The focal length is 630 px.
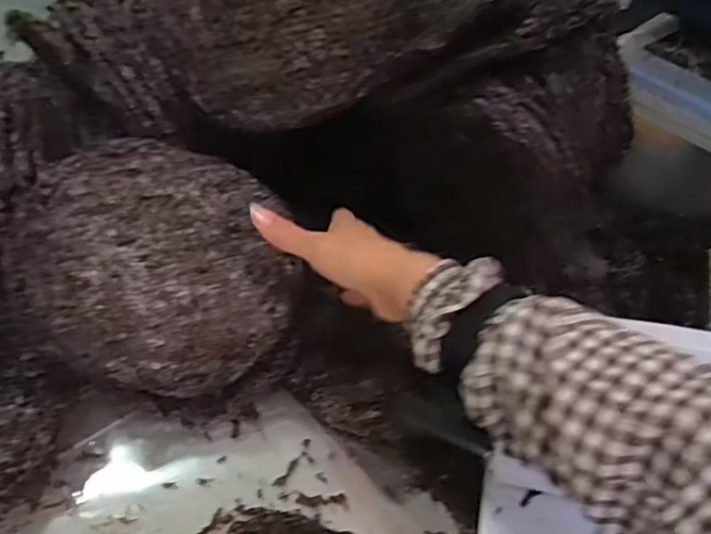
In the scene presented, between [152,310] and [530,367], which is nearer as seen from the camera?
[530,367]

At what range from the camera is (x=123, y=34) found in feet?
1.965

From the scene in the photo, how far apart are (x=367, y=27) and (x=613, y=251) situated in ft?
1.146

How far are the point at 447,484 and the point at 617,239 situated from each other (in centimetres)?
35.4

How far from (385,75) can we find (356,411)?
274mm

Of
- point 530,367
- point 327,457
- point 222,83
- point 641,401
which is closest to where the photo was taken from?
point 641,401

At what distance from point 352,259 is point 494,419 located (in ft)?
0.478

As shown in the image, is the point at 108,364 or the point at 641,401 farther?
the point at 108,364

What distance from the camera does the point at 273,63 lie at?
550 millimetres

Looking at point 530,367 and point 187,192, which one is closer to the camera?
point 530,367

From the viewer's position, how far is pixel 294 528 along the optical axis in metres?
0.448

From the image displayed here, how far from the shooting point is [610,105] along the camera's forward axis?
2.081 ft

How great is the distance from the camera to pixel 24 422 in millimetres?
508

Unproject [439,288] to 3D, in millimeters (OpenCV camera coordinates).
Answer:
(53, 14, 389)

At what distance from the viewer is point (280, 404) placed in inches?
21.59

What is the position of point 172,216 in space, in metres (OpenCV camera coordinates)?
(-0.143, -0.038, 0.543)

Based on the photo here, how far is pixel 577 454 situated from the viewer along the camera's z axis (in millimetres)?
284

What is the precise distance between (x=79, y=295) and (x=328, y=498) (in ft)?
0.808

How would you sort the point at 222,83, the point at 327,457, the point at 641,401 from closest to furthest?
the point at 641,401 → the point at 327,457 → the point at 222,83

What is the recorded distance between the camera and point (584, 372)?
302mm

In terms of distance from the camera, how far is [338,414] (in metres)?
0.531

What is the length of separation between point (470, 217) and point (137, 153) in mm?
293

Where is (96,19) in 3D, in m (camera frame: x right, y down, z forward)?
(-0.215, -0.208, 0.604)
